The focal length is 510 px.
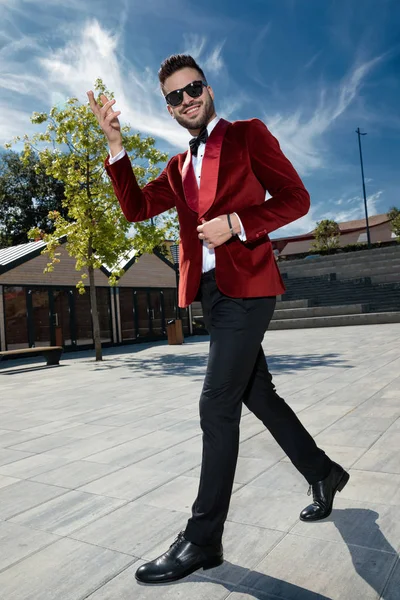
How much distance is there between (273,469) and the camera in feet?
11.9

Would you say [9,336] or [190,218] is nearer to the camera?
[190,218]

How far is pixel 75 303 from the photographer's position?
20609mm

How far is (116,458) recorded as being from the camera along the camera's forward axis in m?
4.21

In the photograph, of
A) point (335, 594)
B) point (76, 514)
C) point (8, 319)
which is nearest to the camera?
point (335, 594)

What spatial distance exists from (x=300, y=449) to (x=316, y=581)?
0.61m

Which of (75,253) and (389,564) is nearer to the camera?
(389,564)

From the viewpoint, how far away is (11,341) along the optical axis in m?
18.1

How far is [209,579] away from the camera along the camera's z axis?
218 cm

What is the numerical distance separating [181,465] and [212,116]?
2587mm

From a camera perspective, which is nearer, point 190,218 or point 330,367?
point 190,218

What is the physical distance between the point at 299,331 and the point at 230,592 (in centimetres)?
2050

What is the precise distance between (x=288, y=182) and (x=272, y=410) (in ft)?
3.60

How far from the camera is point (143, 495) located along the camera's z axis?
3275 millimetres

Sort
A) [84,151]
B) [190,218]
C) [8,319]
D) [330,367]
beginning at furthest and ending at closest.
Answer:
1. [8,319]
2. [84,151]
3. [330,367]
4. [190,218]

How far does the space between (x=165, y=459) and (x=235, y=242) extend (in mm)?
2421

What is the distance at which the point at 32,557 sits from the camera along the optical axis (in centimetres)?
252

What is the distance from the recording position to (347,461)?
3734 millimetres

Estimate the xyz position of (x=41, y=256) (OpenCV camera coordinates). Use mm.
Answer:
(-5999, -1646, 19219)

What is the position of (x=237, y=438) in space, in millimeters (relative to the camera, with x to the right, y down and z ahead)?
(164, 605, 2219)

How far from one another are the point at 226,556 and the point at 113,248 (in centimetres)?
1370

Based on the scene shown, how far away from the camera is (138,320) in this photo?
76.2 feet

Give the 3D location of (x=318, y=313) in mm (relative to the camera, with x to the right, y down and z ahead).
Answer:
(5885, 670, 25219)
